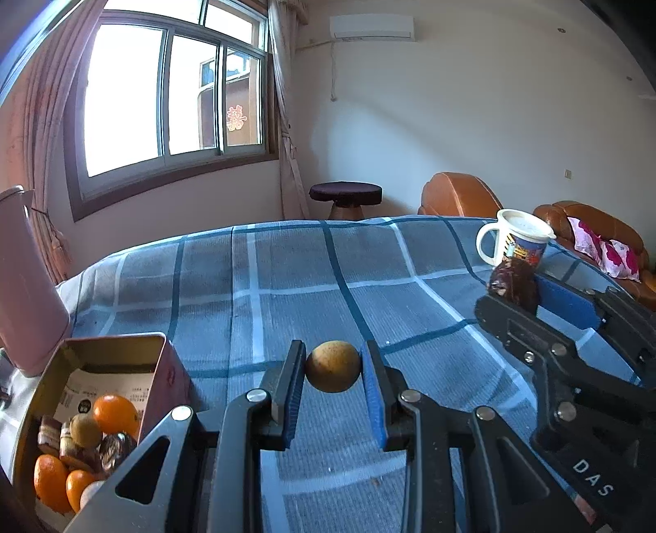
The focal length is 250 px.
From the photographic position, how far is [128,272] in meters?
0.272

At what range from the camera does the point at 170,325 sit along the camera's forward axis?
0.805 feet

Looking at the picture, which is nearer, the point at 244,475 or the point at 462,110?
the point at 244,475

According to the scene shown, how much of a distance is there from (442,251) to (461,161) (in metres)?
2.271

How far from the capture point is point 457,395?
17.1cm

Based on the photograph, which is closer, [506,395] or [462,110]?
[506,395]

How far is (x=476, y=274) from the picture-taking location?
346 mm

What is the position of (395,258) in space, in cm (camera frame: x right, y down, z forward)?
(9.1, -3.4, 34.4)

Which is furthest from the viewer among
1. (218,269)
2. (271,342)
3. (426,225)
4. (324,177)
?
(324,177)

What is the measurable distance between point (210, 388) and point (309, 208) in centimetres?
248.9

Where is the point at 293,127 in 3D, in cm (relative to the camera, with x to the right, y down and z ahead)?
(-36.6, -153.8, 214.0)

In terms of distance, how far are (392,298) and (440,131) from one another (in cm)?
238.4

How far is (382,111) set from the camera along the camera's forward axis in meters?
1.967

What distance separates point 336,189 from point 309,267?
1882mm

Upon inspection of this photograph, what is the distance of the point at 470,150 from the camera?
6.282 feet

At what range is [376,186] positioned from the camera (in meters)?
2.079

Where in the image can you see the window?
[171,94]

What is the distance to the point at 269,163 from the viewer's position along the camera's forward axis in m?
2.033
